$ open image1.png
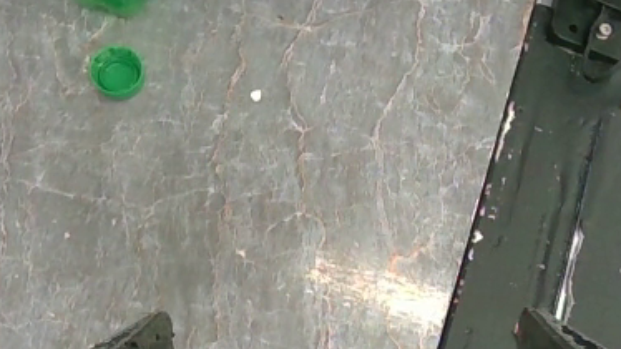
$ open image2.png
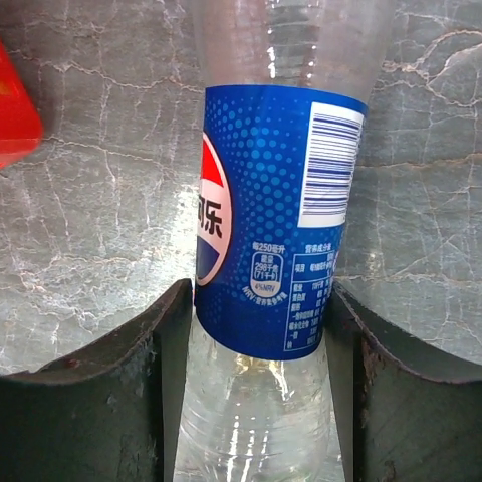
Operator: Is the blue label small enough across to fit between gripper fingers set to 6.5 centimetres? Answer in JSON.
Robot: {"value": true}
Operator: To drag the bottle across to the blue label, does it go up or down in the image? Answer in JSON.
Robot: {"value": "down"}
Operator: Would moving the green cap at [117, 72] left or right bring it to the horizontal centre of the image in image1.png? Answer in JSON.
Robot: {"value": "right"}
